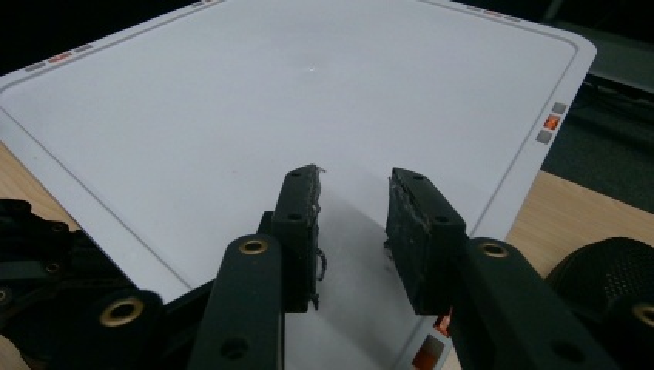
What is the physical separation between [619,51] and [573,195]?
4.188 ft

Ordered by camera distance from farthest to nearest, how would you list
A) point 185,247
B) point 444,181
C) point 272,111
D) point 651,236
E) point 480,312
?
point 651,236
point 272,111
point 444,181
point 185,247
point 480,312

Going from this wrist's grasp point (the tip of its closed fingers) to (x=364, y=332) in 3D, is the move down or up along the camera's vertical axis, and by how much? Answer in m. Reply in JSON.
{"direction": "down", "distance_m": 0.036}

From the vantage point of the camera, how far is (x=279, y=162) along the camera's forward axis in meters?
0.184

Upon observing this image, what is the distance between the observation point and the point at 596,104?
5.116 ft

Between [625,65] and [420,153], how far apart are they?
4.982 feet

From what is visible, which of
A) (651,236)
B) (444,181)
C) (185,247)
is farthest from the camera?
(651,236)

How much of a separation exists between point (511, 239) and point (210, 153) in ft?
0.897

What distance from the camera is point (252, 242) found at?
7.7 centimetres

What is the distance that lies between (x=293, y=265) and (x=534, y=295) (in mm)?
49

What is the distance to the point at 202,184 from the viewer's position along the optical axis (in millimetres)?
171

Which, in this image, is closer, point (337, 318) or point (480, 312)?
point (480, 312)

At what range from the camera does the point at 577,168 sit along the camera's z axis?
127.2 centimetres

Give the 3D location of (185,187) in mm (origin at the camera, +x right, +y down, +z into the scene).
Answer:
(-71, 1, 169)

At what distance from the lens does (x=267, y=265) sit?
0.069m

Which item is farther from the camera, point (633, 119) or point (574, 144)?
point (633, 119)

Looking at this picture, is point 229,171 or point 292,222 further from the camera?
point 229,171

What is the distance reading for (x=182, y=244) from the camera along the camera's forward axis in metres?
0.138

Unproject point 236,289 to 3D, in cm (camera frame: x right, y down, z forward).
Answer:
(-1.7, 1.9, 6.3)

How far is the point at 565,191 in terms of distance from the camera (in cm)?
34.6

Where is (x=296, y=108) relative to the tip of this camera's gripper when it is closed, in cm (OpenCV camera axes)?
(-2.7, -5.8, 10.2)

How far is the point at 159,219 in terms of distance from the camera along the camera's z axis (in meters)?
0.149

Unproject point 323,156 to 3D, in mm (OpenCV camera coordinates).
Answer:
(-1, -16, 188)

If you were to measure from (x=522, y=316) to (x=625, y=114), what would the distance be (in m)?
1.982

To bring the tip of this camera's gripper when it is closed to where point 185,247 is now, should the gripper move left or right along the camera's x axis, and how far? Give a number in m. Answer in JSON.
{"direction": "left", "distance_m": 0.066}

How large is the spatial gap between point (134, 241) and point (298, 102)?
128 millimetres

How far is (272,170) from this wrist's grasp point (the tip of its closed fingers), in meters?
0.079
